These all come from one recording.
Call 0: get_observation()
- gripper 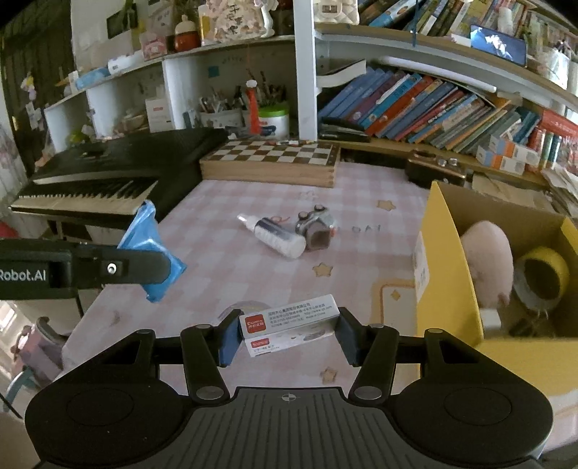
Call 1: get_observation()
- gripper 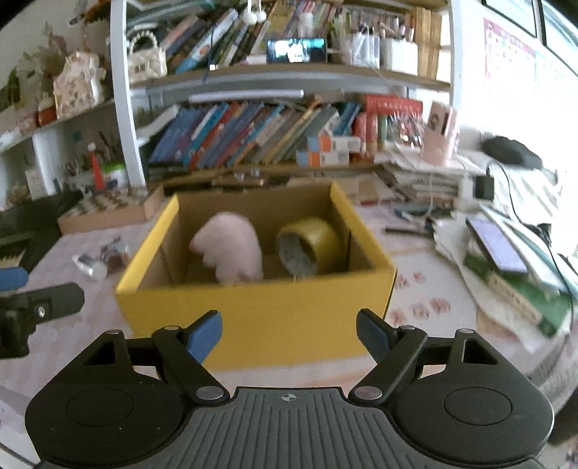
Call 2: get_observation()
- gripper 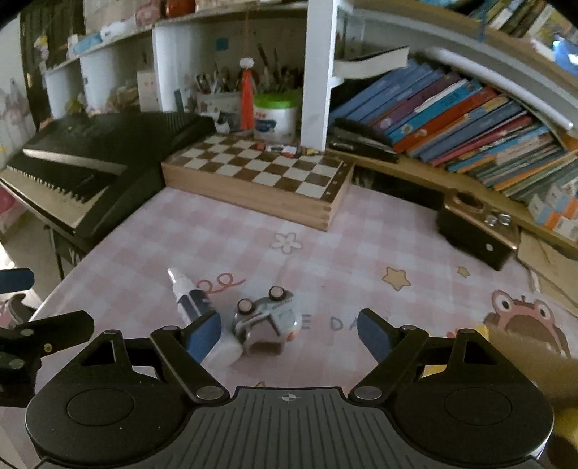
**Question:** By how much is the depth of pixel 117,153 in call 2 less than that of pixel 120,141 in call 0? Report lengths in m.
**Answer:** 0.258

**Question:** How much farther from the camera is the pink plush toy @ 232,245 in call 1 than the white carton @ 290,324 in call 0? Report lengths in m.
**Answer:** 0.205

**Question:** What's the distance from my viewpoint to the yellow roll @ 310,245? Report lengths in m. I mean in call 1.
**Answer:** 0.328

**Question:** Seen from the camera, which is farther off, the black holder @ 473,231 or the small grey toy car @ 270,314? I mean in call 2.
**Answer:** black holder

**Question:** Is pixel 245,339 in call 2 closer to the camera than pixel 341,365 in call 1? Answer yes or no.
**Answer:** yes

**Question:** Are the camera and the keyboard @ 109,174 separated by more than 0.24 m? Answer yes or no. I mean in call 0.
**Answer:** yes

